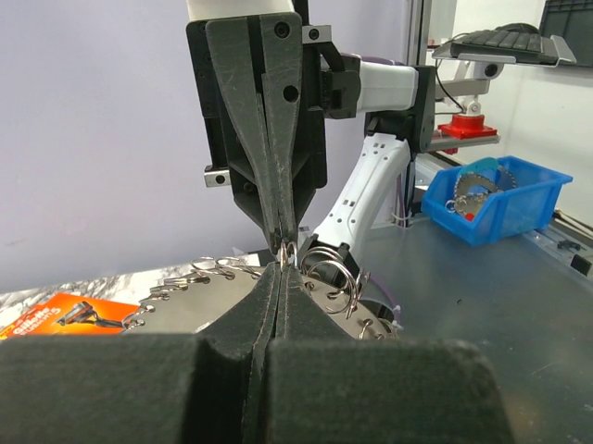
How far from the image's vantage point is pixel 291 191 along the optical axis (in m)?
0.171

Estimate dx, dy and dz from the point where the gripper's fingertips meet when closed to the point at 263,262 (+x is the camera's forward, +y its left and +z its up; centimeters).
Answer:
(56.3, 6.3, -5.1)

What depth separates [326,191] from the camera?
79.2 centimetres

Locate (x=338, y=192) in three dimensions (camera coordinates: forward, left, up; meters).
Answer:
(0.798, -0.087, 0.074)

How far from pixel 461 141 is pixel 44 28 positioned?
4.013 ft

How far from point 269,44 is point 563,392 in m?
0.513

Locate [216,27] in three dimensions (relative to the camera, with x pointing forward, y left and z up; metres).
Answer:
(0.177, 0.041, 0.098)

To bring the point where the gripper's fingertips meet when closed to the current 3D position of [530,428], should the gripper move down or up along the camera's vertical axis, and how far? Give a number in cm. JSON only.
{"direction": "down", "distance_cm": 20.7}

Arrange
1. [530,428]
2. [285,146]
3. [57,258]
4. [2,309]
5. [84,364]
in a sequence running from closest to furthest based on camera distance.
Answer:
[84,364] → [285,146] → [530,428] → [2,309] → [57,258]

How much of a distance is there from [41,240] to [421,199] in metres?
0.793

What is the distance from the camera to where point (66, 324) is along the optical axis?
1.809 feet

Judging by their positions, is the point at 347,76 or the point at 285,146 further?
the point at 347,76

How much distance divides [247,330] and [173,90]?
24.58 inches

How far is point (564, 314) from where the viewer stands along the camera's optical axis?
21.55 inches

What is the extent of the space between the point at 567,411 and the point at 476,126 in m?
1.104

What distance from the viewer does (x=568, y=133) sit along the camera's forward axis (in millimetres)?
2242

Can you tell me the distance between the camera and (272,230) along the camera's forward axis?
16.4 centimetres

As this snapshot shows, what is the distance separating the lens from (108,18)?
0.548 meters

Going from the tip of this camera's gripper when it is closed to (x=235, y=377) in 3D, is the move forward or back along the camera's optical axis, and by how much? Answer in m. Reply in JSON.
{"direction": "back", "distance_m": 0.103}

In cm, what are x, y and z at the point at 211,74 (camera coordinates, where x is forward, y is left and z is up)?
(19.6, 4.7, 8.3)

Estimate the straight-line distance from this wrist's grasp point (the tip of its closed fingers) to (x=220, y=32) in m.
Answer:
0.122

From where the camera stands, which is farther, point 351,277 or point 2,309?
point 2,309

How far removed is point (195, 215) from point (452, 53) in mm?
535

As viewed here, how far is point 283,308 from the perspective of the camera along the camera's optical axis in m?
0.096

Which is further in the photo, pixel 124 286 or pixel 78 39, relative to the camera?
pixel 124 286

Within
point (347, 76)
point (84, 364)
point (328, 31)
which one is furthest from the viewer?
point (347, 76)

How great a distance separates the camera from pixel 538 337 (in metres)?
0.512
